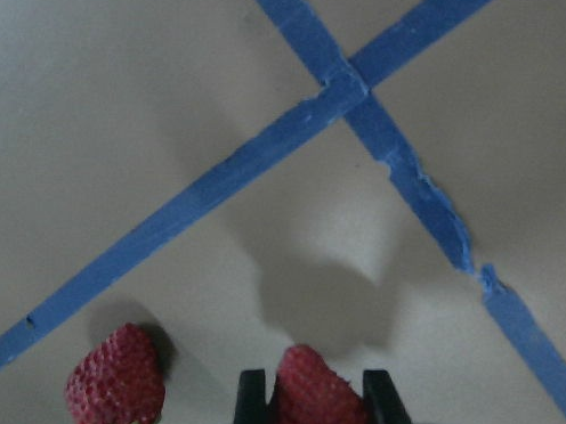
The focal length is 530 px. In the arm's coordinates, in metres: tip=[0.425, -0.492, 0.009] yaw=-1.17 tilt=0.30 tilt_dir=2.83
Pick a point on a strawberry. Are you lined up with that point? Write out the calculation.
Strawberry: pixel (114, 390)
Where the gripper would land: (314, 403)
Offset right in the image ≈ -0.060 m
Offset up in the image ≈ 0.004 m
Image right, in the arm's axes = (cos(yaw), sin(yaw)) = (cos(-1.17), sin(-1.17)) = (0.390, -0.921)
Image up, in the arm's axes = (-sin(yaw), cos(yaw)) = (0.921, 0.390)
Move = offset right · image right + offset up · image up = -0.060 · (0.390, -0.921) + 0.004 · (0.921, 0.390) = (-0.020, 0.057) m
Target = tip + move = (0.425, -0.492) + (-0.020, 0.057) = (0.405, -0.435) m
Length of the move = √((-0.020)² + 0.057²) = 0.060 m
Lined up (within 0.02 m)? 0.060 ≥ 0.02, so no
